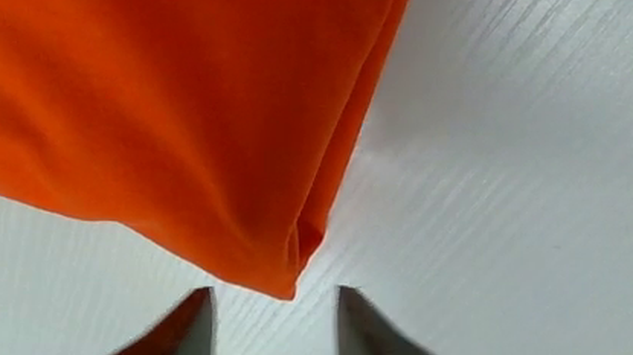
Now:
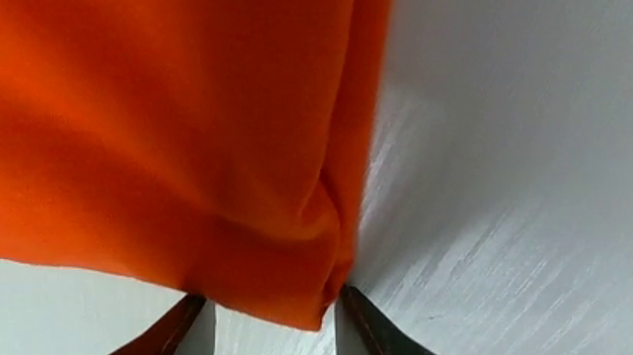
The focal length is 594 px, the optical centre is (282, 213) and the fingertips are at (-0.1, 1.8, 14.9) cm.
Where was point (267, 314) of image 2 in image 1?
[245, 281]
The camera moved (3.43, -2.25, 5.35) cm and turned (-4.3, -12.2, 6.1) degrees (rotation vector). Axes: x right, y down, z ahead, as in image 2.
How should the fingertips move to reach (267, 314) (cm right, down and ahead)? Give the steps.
Match in image 1: (245, 281)
Lens distortion: small
Without the rotation = (245, 281) rotated by (4.3, 12.2, -6.1) degrees = (377, 233)
Disparity in x = 377 - 267 = 110 px
Pixels from centre = 377 - 282 = 95 px
Depth = (focal length * move right - pixels from centre * move ahead) / disparity = (594 * 3.43 - 95 * 5.35) / 110 = (2037.42 - 508.25) / 110 = 1529.17 / 110 = 13.9 cm
Right of the camera = (x - centre x) * depth / focal length = (267 - 282) * 13.9 / 594 = -0.4 cm
Down from the camera = (y - centre y) * depth / focal length = (314 - 213) * 13.9 / 594 = 2.4 cm
Offset = (right, down, depth) - fingertips = (-0.4, 2.4, 13.9) - (-0.1, 1.8, 14.9) = (-0.3, 0.6, -1.0) cm
Is that point where the fingertips would close? yes
